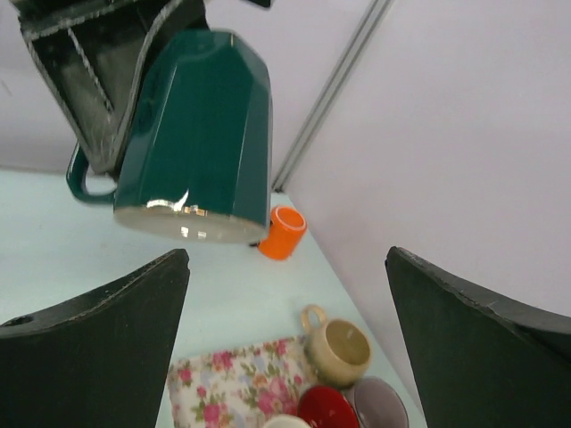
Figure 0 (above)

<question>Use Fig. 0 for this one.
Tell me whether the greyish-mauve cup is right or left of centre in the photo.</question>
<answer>Right</answer>
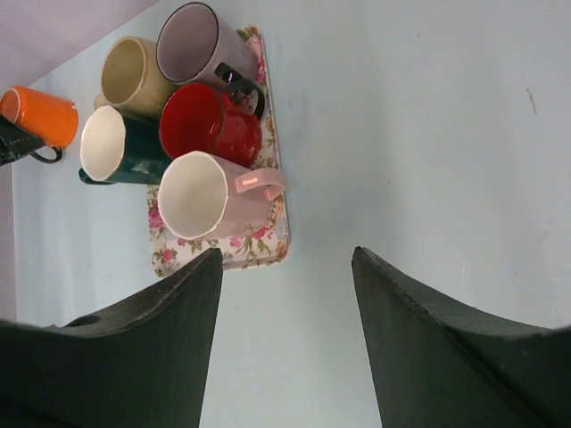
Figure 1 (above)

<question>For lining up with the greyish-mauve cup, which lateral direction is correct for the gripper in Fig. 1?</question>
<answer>Left</answer>
